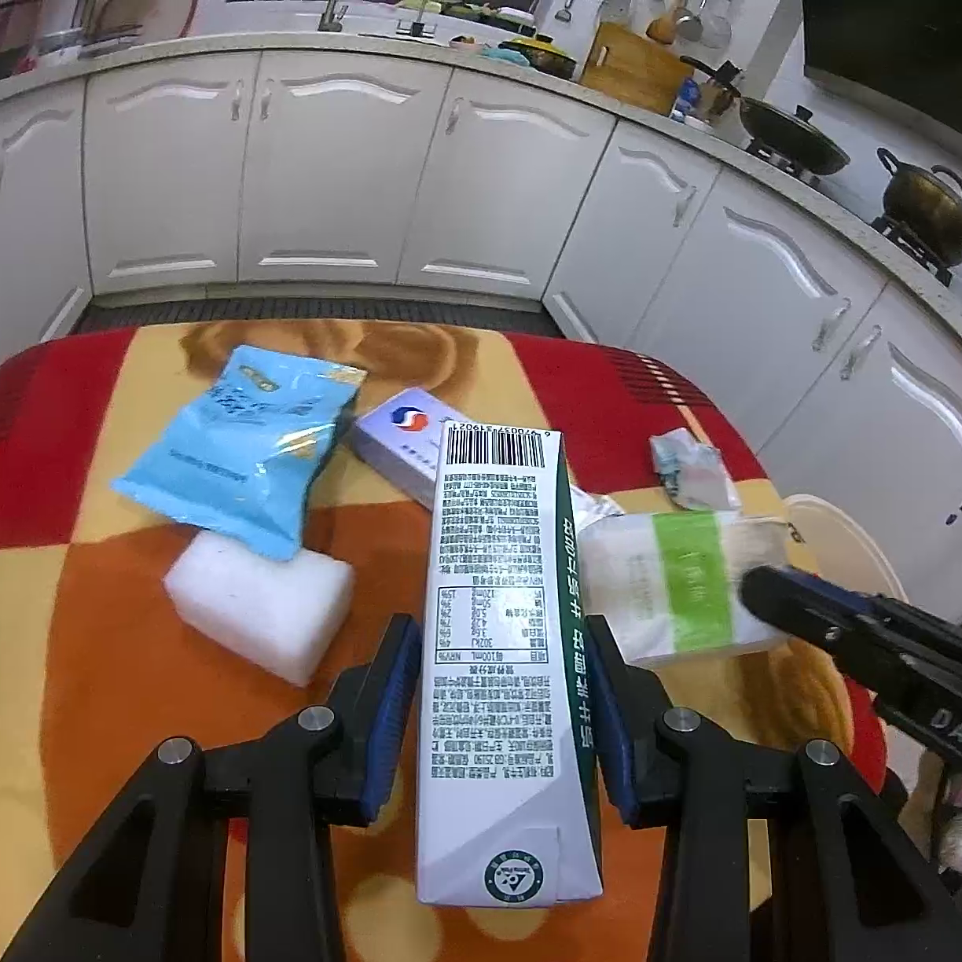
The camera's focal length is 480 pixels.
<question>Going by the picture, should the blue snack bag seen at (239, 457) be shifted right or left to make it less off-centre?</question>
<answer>right</answer>
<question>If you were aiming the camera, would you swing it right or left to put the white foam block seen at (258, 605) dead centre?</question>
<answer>left</answer>
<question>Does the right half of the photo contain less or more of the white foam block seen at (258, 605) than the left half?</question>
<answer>less</answer>
